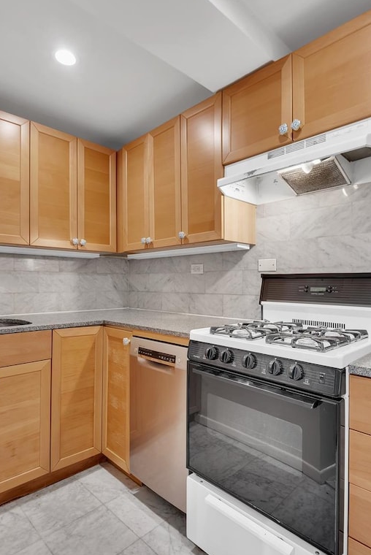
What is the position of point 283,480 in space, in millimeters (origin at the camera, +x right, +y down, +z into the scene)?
(368, 764, 1402)

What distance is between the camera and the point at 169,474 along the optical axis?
6.27 ft

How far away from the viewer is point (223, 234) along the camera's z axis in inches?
83.1

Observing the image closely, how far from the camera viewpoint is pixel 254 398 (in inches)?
58.8

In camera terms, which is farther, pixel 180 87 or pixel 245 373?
pixel 180 87

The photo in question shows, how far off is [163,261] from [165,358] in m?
1.19

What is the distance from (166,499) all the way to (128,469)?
32 centimetres

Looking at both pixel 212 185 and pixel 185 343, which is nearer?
pixel 185 343

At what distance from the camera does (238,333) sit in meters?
1.66

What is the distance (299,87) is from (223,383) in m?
1.39

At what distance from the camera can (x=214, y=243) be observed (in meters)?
2.27

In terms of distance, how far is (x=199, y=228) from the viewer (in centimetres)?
223

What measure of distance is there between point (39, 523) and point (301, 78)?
8.31ft

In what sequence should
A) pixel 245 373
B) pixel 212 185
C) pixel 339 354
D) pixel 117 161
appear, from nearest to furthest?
pixel 339 354, pixel 245 373, pixel 212 185, pixel 117 161

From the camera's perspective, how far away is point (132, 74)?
2.19 metres

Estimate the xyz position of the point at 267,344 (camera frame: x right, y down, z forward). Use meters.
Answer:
(0.32, 0.26, 1.48)

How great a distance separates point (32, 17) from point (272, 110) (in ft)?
3.99

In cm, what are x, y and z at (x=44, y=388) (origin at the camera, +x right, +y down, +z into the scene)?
(-83, 66, 219)

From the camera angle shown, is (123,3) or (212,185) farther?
(212,185)

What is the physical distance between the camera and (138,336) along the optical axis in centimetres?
214

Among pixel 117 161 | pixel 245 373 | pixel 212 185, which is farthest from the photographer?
pixel 117 161

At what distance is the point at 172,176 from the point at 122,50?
2.40 ft

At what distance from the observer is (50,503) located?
2053 mm
